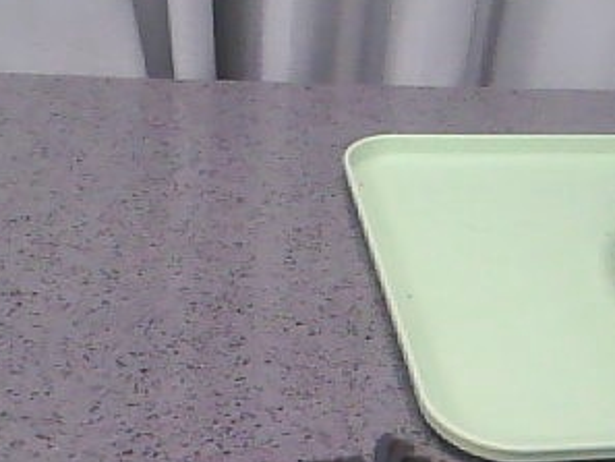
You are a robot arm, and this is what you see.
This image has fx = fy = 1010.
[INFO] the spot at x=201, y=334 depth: 43.6 cm.
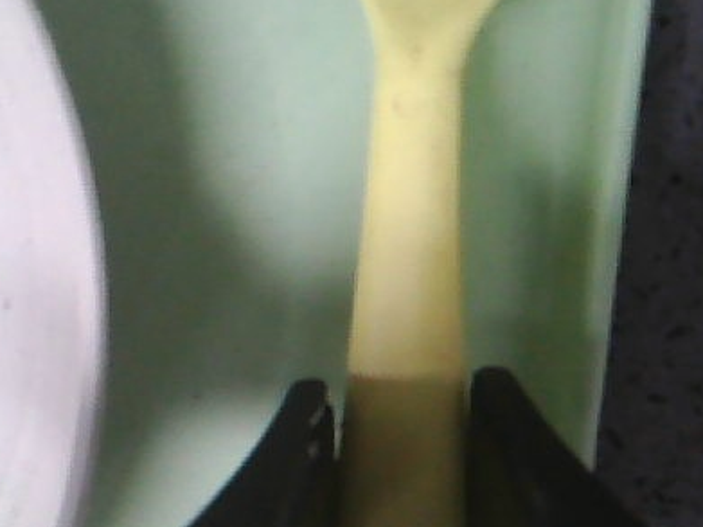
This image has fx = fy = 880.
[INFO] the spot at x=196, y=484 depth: 14.7 cm.
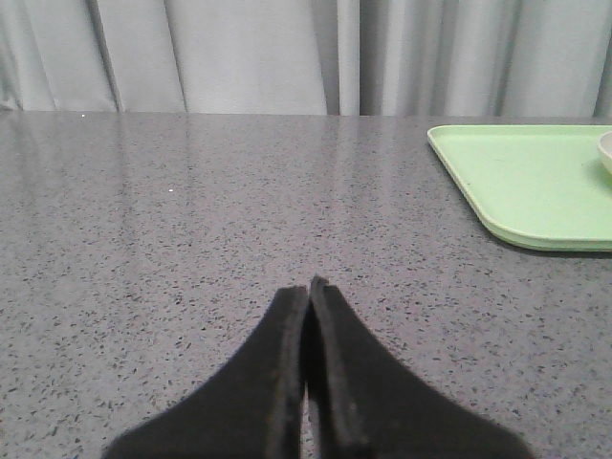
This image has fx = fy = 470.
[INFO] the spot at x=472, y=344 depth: 22.4 cm.
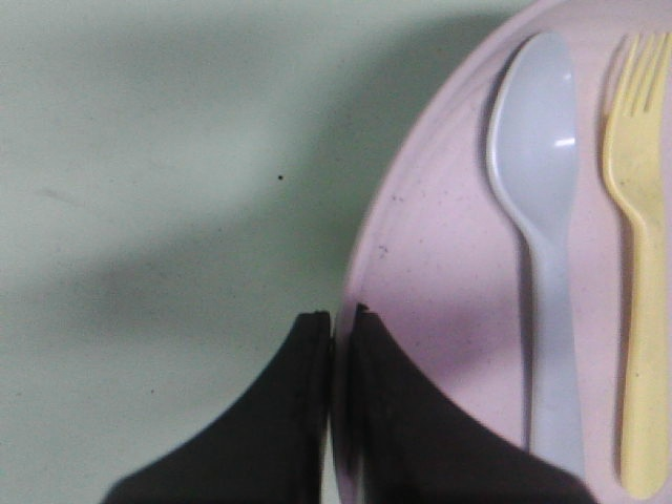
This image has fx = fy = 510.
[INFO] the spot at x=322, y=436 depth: 9.7 cm.
